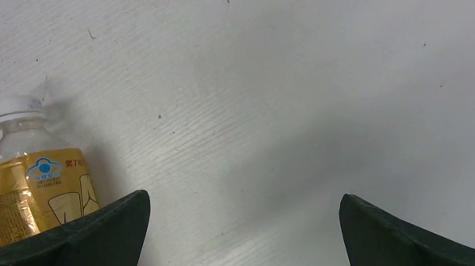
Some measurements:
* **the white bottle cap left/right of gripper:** left
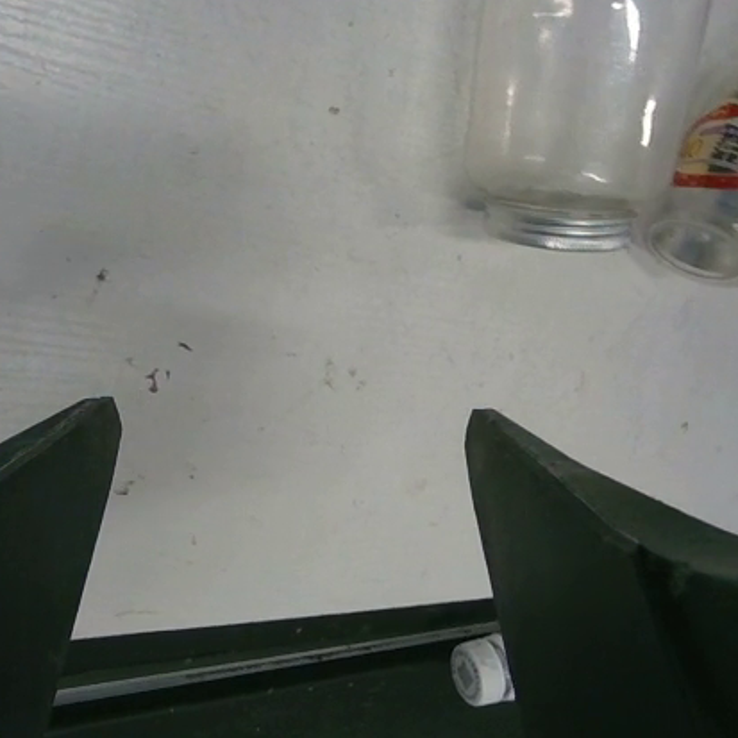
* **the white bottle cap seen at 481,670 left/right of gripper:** right
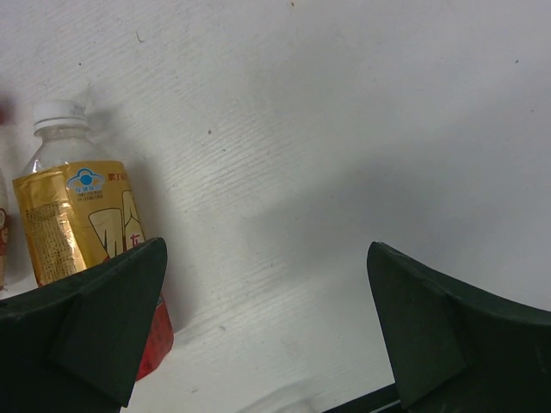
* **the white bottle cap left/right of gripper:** left
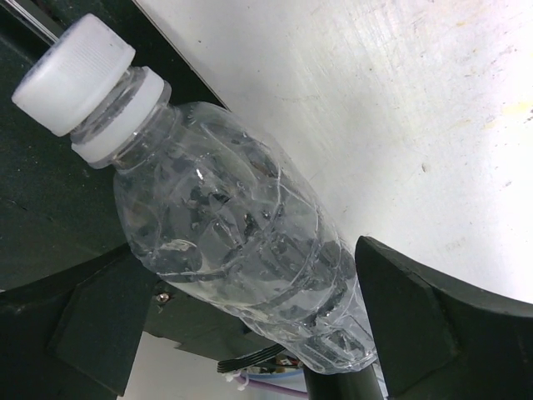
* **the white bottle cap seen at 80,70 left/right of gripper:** left
